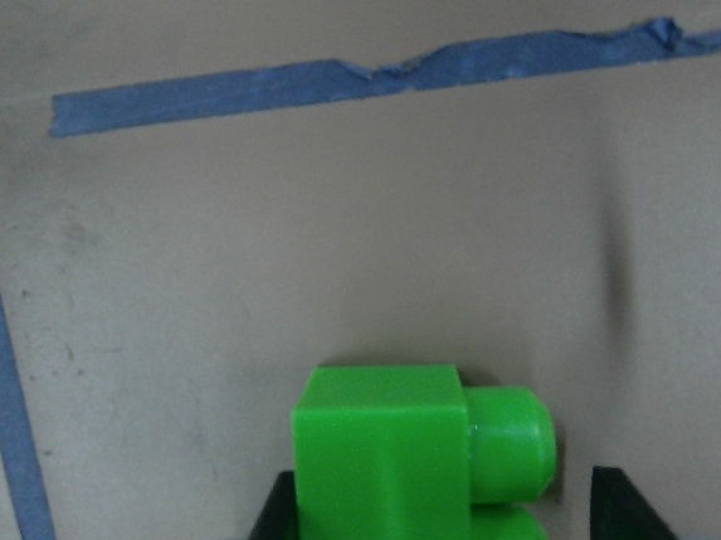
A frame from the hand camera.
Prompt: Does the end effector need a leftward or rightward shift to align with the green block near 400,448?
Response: Left

